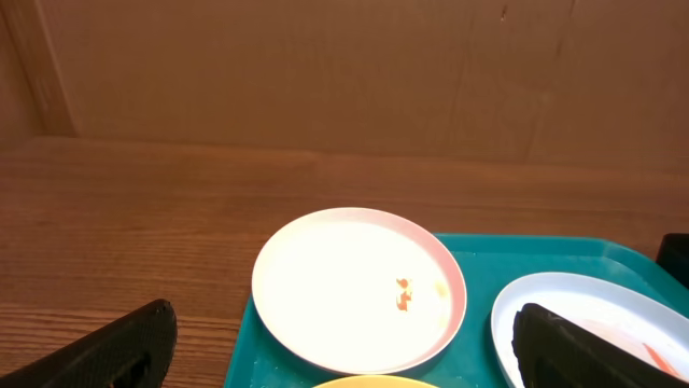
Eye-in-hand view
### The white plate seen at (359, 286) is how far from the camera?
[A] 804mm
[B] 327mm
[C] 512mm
B

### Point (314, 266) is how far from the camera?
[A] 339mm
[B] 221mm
A

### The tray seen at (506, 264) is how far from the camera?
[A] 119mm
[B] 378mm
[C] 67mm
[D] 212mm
B

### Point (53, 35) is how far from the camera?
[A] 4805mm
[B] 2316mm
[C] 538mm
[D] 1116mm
C

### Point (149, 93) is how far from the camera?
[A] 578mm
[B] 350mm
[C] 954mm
A

